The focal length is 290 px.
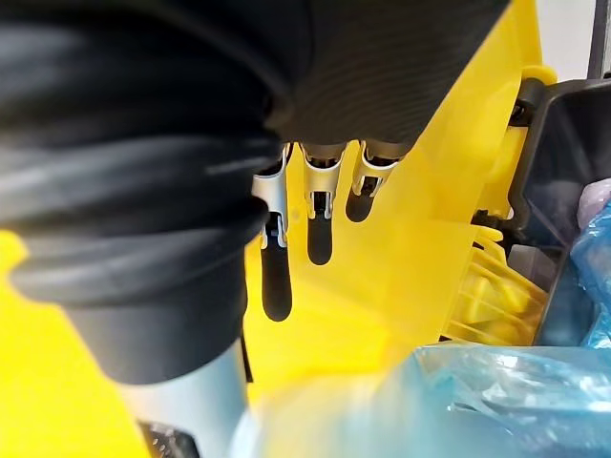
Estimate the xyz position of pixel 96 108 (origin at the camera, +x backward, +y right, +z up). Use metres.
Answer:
(-0.037, -0.025, 0.017)

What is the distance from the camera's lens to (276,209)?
0.409 ft

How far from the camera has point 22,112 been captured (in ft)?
0.12

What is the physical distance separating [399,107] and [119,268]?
0.07 metres

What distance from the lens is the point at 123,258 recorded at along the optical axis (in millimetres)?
45

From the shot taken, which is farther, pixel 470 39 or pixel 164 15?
pixel 470 39

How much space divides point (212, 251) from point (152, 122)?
0.072ft

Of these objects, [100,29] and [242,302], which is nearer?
[100,29]

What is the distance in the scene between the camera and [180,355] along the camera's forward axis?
56mm

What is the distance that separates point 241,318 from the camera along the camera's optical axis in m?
0.07

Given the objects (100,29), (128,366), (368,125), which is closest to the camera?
(100,29)

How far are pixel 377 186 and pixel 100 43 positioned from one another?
0.12m

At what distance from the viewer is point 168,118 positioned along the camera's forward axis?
1.61 inches

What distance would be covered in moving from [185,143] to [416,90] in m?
0.05

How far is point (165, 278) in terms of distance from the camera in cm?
4.8

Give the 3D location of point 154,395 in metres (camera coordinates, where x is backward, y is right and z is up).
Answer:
(-0.057, -0.028, -0.031)

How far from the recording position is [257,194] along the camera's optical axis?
0.11 metres

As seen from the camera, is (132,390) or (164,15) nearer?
(164,15)

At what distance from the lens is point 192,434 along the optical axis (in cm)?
6.1

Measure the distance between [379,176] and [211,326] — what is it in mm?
99

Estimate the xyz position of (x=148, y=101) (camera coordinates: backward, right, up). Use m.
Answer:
(-0.039, -0.020, 0.019)

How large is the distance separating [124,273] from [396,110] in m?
0.07

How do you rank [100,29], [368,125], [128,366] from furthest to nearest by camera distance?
[368,125]
[128,366]
[100,29]
